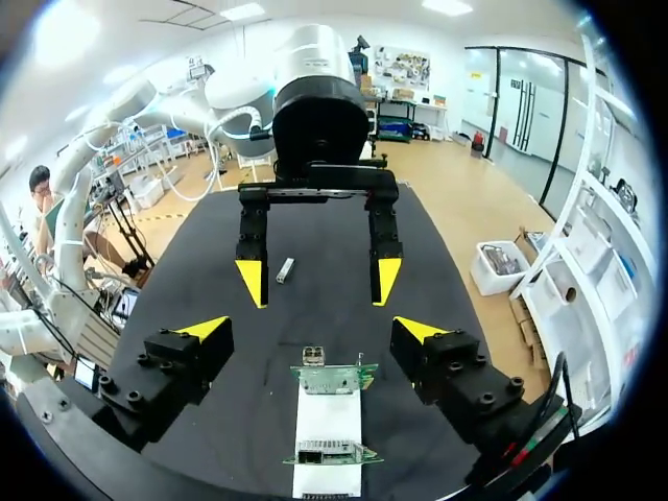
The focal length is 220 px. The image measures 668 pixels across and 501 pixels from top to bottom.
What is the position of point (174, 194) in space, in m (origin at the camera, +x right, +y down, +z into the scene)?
(-1.956, -0.658, 2.453)

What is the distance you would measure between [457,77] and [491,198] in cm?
269.8

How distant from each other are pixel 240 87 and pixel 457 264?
1.515 meters

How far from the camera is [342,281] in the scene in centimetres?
38.3

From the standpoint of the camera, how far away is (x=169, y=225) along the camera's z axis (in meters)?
1.925

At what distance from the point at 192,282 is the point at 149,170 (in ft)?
13.682

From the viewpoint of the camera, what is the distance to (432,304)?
1.079 feet

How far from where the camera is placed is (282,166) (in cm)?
17.3

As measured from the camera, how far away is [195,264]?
1.408 feet

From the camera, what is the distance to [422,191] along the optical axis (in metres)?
1.928

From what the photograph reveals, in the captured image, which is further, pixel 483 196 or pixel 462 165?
pixel 462 165

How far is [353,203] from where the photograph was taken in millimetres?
555

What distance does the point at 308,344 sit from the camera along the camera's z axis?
29.7 centimetres

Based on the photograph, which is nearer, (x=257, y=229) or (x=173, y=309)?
(x=257, y=229)

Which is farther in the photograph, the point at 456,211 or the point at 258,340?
the point at 456,211

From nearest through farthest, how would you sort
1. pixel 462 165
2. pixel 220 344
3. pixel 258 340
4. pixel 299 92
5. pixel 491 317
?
pixel 220 344
pixel 299 92
pixel 258 340
pixel 491 317
pixel 462 165

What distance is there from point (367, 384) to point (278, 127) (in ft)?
0.773

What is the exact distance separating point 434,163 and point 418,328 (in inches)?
116.04

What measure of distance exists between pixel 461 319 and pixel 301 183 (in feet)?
1.087

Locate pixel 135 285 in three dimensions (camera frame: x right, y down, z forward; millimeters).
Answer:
(-1472, 335, 1271)

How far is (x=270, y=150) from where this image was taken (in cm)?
34.4

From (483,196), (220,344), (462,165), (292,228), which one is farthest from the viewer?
(462,165)

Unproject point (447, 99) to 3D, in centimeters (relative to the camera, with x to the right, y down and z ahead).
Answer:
(231.4, -262.0, 287.2)
